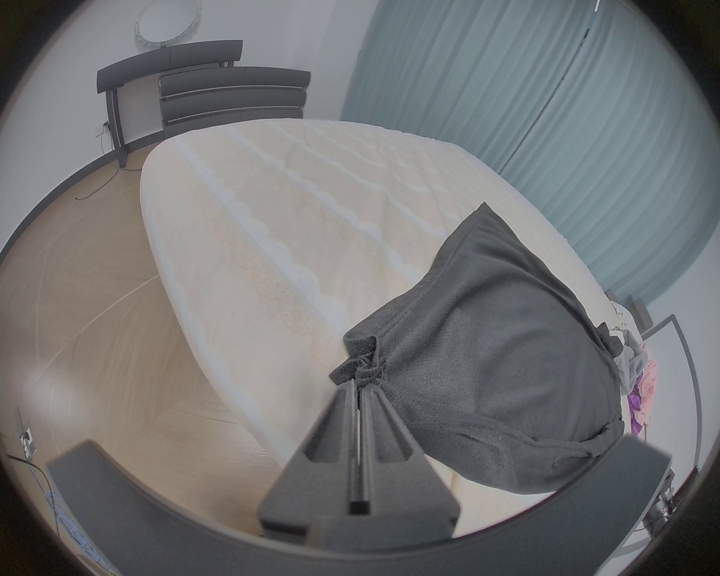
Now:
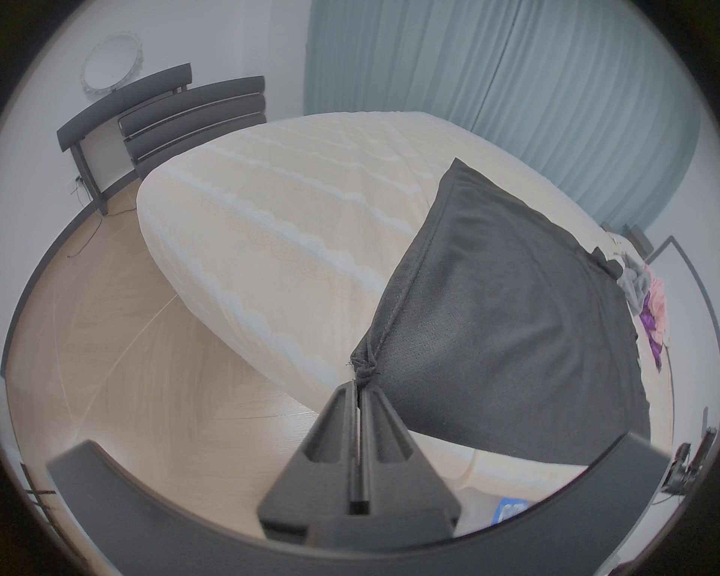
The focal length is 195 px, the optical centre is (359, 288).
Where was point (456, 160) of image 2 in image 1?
[484, 204]
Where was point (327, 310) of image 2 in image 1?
[302, 376]
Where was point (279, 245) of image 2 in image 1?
[264, 274]
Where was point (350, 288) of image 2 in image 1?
[336, 354]
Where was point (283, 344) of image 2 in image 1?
[242, 401]
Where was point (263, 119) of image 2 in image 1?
[299, 115]
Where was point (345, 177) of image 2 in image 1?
[364, 201]
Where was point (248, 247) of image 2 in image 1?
[227, 266]
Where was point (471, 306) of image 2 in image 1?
[473, 397]
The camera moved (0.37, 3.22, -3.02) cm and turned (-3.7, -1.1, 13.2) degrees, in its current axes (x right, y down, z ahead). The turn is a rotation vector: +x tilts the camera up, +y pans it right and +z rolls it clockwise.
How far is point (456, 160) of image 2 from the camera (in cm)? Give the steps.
Match in image 1: (484, 204)
Lens distortion: too large to triangulate
Depth ≈ 33.0 cm
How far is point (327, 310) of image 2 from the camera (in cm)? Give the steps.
Match in image 1: (302, 376)
Lens distortion: too large to triangulate
Depth ≈ 13.2 cm
